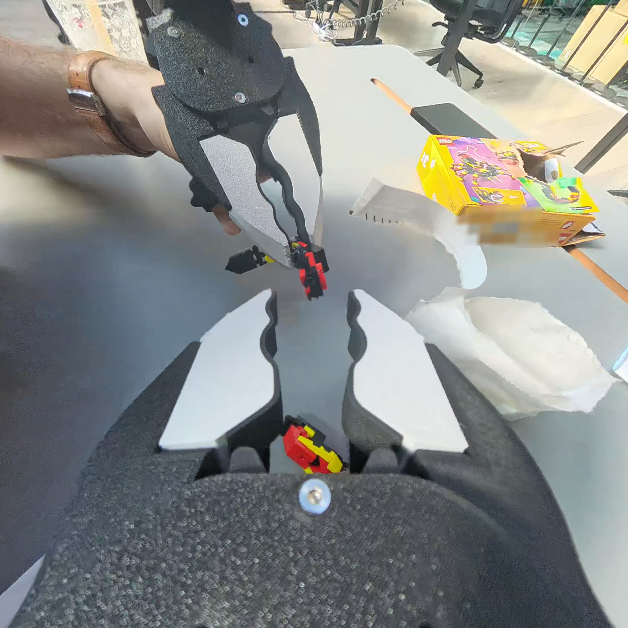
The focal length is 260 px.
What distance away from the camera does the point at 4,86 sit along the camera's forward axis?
19.4cm

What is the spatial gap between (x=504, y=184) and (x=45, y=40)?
3.389 meters

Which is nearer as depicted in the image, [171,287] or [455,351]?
[455,351]

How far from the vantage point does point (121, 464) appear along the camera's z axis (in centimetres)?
5.7

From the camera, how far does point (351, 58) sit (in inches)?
21.80

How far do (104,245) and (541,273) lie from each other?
1.526 ft

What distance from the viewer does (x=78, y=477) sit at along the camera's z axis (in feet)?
0.547

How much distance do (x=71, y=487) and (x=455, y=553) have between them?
22.6cm

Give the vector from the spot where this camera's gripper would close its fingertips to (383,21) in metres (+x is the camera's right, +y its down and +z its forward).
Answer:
(0.809, -3.406, 2.937)

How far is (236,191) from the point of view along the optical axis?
165mm

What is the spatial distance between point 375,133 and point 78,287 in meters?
0.441

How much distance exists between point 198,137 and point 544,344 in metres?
0.259

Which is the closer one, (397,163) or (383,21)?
(397,163)

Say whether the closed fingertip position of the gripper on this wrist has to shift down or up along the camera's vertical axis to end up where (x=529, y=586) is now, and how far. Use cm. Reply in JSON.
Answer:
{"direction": "down", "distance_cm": 5.1}

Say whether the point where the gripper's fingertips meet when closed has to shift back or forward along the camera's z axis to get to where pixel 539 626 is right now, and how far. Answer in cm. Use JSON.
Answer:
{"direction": "back", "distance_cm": 10.7}

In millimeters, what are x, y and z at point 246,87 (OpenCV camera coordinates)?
(-40, -135, 157)

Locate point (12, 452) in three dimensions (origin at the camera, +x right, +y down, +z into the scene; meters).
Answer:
(-0.196, 0.090, 0.171)

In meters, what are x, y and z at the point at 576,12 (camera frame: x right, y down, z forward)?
(2.683, -3.081, 2.693)

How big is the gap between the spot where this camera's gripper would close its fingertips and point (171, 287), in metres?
0.165

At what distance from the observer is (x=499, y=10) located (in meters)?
2.007

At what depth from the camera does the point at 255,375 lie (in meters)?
0.079

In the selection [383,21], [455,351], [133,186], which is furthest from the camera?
[383,21]

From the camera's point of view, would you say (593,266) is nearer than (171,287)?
No

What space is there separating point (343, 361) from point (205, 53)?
0.220m

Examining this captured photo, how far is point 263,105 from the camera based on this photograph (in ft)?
0.544

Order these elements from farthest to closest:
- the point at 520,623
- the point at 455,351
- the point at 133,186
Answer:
1. the point at 133,186
2. the point at 455,351
3. the point at 520,623

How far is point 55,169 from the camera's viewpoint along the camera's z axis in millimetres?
302
